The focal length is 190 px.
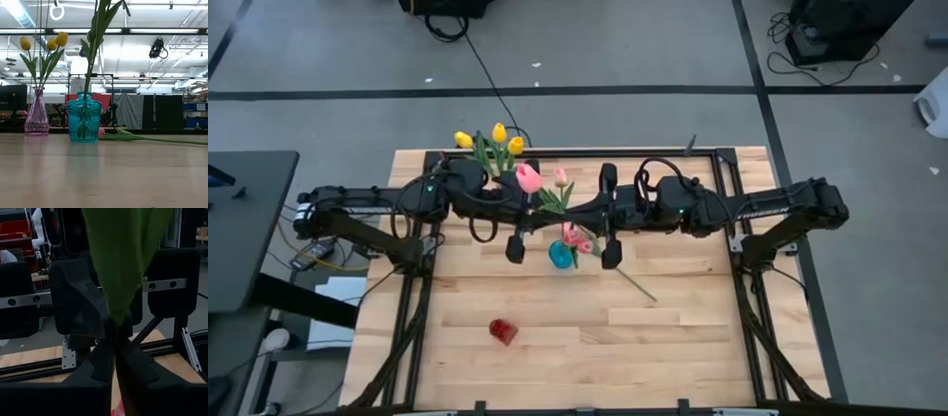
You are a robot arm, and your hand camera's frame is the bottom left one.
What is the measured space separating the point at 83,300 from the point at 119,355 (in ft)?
0.156

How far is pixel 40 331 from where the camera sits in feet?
8.856

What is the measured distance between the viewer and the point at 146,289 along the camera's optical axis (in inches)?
6.99

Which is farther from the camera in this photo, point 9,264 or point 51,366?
point 51,366

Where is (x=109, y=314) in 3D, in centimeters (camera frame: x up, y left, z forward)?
(-0.1, -0.3, 9.8)

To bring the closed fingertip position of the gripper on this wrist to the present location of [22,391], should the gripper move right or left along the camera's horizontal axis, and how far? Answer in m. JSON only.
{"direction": "left", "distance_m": 0.023}

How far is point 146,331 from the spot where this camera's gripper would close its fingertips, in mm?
574

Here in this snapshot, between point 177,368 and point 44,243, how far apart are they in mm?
2217

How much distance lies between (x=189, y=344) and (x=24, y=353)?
2.156ft

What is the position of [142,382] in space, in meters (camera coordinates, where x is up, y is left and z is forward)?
(-0.024, -0.013, 0.064)

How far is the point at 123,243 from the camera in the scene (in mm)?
72

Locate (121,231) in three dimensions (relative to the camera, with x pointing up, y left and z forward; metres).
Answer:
(0.030, -0.006, 0.069)

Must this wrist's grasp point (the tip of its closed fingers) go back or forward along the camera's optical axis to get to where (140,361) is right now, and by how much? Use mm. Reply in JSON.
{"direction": "back", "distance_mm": 35}

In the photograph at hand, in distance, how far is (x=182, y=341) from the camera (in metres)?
0.694

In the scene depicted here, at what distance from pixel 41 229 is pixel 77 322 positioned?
2.473m

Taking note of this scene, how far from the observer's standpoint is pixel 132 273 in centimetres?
8.0

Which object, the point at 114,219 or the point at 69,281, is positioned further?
the point at 69,281

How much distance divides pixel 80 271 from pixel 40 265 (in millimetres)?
3008

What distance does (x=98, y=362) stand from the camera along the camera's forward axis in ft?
0.238

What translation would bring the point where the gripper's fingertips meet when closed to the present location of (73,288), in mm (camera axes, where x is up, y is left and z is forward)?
(37, 29, 24)

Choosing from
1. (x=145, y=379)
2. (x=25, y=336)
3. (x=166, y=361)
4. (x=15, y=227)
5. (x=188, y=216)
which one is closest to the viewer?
(x=145, y=379)

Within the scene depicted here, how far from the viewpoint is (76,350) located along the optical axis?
2.144ft

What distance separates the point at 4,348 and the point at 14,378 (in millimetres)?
2021

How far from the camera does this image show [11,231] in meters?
3.499

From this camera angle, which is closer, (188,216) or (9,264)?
(9,264)

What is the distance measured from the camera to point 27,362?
72.8 cm

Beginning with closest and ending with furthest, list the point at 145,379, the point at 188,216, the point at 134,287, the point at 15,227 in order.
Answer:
1. the point at 145,379
2. the point at 134,287
3. the point at 188,216
4. the point at 15,227
